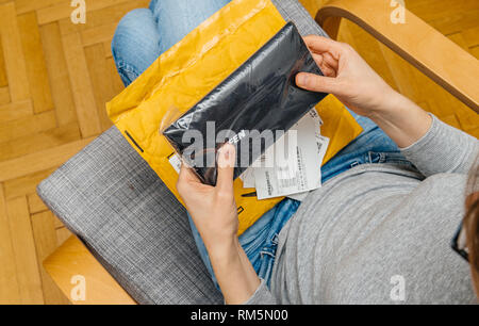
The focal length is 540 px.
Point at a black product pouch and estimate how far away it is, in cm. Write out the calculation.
Location: (248, 108)
Edges: (188, 163), (308, 52)
Size in pixels = sqrt((308 - 188)^2 + (163 - 52)^2) = 163 px
Actual size ≈ 20.5 cm
Depth = focal length * actual size / size in pixels = 540 * 20.5 / 163 = 67.9 cm
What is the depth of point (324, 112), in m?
0.783
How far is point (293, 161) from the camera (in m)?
0.762
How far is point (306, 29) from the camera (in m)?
0.846
